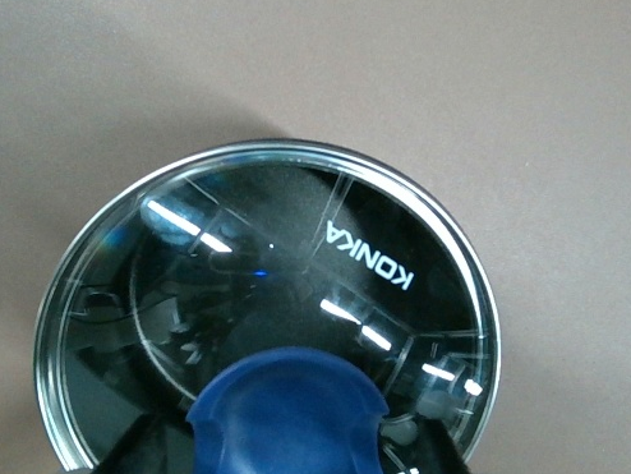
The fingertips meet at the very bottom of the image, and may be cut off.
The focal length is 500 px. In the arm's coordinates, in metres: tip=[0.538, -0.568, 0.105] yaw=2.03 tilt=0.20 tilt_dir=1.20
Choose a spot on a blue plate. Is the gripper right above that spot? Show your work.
Blue plate: pixel (286, 422)
Going straight down, the gripper lands at: (292, 452)
Gap right in the picture ≈ -0.003 m
Gap up in the picture ≈ 0.021 m
Picture right, in the arm's axes = (cos(yaw), sin(yaw)) = (cos(2.03), sin(2.03)) = (-0.443, 0.896)
Picture up, in the arm's axes = (-sin(yaw), cos(yaw)) = (-0.896, -0.443)
Move = gap right × picture right + gap up × picture up = -0.003 × (-0.443, 0.896) + 0.021 × (-0.896, -0.443) = (-0.017, -0.012) m
Goal = tip + move = (0.538, -0.568) + (-0.017, -0.012) = (0.521, -0.580) m
Length of the move = √((-0.017)² + (-0.012)²) = 0.021 m
Lined up (within 0.02 m)? 0.021 ≥ 0.02, so no
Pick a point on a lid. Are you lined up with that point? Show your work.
Lid: pixel (247, 249)
Going straight down, the gripper lands at: (292, 452)
Gap right in the picture ≈ -0.013 m
Gap up in the picture ≈ 0.055 m
Picture right, in the arm's axes = (cos(yaw), sin(yaw)) = (cos(2.03), sin(2.03)) = (-0.443, 0.896)
Picture up, in the arm's axes = (-sin(yaw), cos(yaw)) = (-0.896, -0.443)
Move = gap right × picture right + gap up × picture up = -0.013 × (-0.443, 0.896) + 0.055 × (-0.896, -0.443) = (-0.044, -0.036) m
Goal = tip + move = (0.538, -0.568) + (-0.044, -0.036) = (0.494, -0.604) m
Length of the move = √((-0.044)² + (-0.036)²) = 0.057 m
Lined up (within 0.02 m)? 0.057 ≥ 0.02, so no
